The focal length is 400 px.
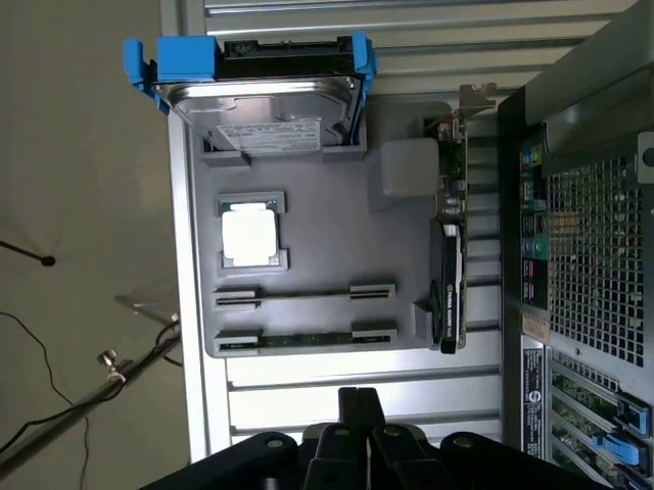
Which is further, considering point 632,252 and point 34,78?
point 34,78

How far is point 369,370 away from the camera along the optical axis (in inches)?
13.76

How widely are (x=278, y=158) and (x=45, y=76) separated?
128.5cm

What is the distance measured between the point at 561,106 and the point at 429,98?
118 millimetres

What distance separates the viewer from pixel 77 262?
121.4 cm

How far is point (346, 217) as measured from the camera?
336 mm

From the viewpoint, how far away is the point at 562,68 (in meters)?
0.241

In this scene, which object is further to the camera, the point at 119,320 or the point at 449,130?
the point at 119,320

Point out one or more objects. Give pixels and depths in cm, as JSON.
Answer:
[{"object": "processor chip", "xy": [251, 233], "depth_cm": 32.2}, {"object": "grey parts tray", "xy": [328, 204], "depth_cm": 33.6}, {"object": "ram", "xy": [304, 338], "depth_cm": 33.4}, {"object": "upright expansion card", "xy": [451, 254], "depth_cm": 26.2}, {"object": "hard drive", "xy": [269, 112], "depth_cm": 21.7}]

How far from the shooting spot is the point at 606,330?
23.1 centimetres

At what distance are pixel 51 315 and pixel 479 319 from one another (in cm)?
131.1

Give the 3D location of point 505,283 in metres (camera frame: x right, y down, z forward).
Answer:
(0.148, 0.028, 0.331)

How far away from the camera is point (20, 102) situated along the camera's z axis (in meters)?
1.217

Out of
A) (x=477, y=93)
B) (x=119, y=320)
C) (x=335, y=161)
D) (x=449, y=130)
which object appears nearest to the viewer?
(x=477, y=93)

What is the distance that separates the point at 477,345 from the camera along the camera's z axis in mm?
349

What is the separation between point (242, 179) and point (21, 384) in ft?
4.353

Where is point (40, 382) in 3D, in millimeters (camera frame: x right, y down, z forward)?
(-878, 408, 1221)

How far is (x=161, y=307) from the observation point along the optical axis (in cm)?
121.2
